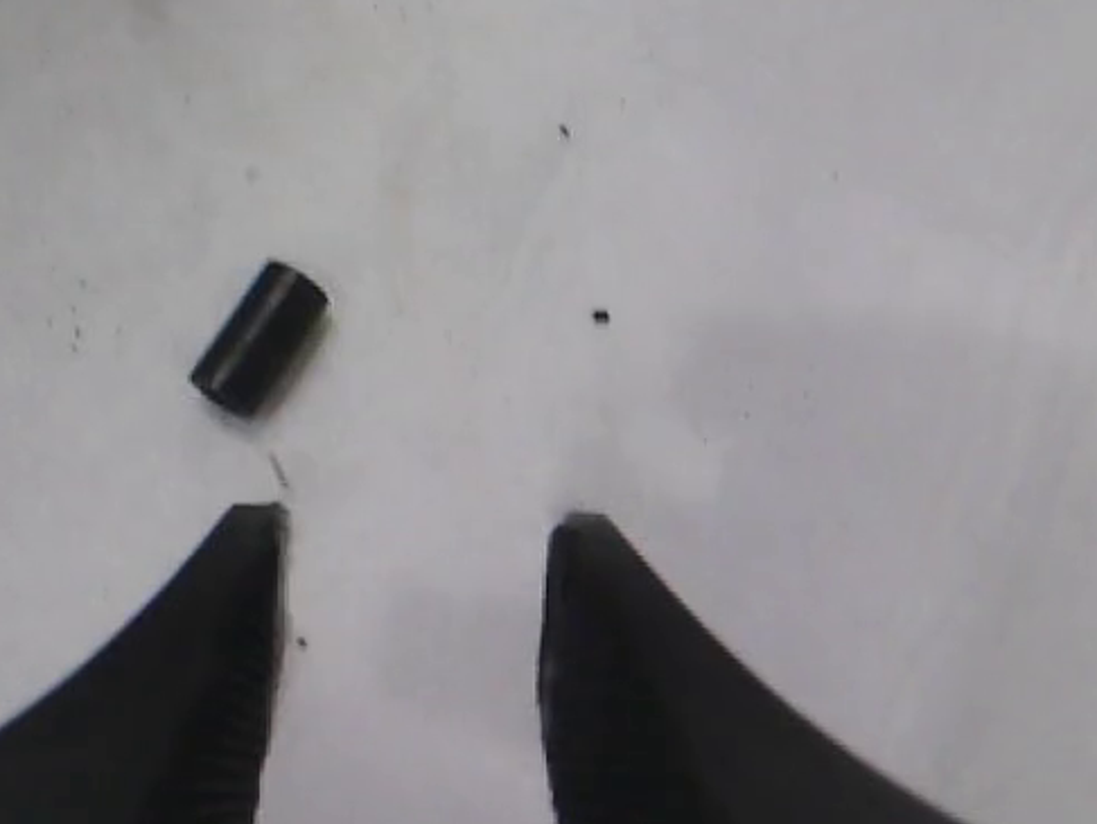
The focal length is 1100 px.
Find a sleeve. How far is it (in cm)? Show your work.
Pixel: (258, 337)
Endpoints: (219, 405), (308, 275)
Apparent size = sqrt((308 - 219)**2 + (405 - 275)**2) = 158 px
Actual size ~ 3.7 cm
Depth = focal length * actual size / apparent size = 1100 * 3.7 / 158 = 25.8 cm
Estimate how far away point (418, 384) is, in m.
0.266
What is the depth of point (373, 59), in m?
0.289
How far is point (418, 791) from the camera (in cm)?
24.1
